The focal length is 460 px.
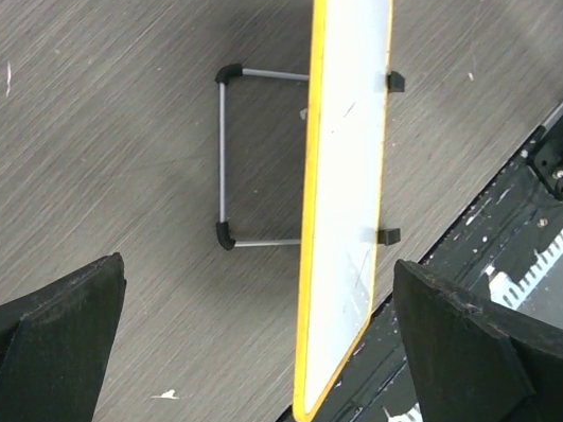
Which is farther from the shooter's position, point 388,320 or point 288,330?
point 388,320

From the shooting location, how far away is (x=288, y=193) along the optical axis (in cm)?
42.0

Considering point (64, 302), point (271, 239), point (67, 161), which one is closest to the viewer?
point (64, 302)

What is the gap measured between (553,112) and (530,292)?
199 mm

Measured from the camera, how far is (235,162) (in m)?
0.402

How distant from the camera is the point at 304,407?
0.795 ft

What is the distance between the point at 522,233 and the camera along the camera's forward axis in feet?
1.654

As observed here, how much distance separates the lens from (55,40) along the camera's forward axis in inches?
13.70

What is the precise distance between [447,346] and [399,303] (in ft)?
0.127

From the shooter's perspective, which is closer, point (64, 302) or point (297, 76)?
point (64, 302)

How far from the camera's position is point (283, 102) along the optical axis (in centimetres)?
41.0

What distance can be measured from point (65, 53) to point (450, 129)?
36.1cm

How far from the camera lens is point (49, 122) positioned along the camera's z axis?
0.352 metres

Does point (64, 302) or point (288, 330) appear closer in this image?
point (64, 302)

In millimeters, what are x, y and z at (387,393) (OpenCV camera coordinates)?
(108, 187, 471)

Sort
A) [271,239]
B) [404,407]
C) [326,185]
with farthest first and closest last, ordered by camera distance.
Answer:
[404,407] → [271,239] → [326,185]

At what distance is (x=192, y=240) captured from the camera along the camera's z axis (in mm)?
397

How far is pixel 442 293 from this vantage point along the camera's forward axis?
0.362 ft

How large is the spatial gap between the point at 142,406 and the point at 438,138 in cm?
37.8

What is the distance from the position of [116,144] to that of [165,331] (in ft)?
0.544

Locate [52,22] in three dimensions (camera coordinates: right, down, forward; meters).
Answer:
(-0.178, -0.146, 0.346)

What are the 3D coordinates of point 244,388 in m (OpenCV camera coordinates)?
(-0.035, 0.166, 0.427)

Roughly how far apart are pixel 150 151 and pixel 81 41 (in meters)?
0.099
